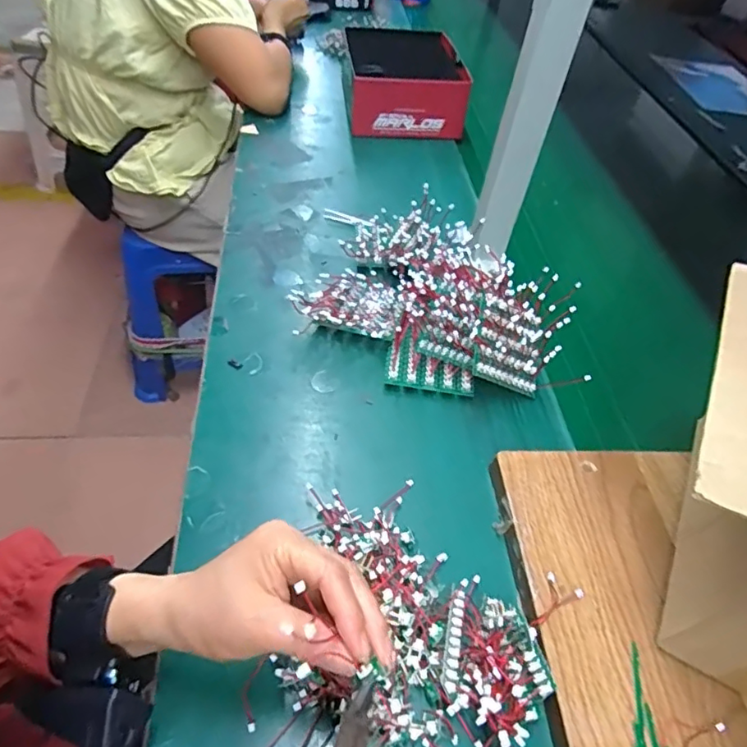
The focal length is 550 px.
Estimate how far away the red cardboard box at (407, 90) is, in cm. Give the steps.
Opposite edges: (342, 83), (472, 83)
Actual span ≈ 22.5 cm
Span in the image = 472 - 342 = 130 px
Depth = focal length · actual span / span in the image = 550 · 22.5 / 130 = 95.2 cm
